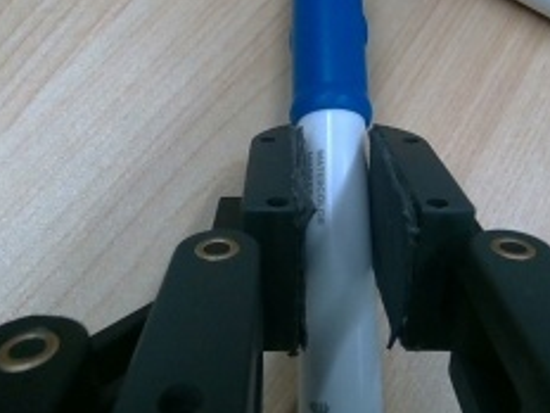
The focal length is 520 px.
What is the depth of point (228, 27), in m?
0.126
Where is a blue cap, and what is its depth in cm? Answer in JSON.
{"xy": [330, 22], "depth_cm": 10.5}
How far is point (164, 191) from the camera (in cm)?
11.1
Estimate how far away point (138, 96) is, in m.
0.118
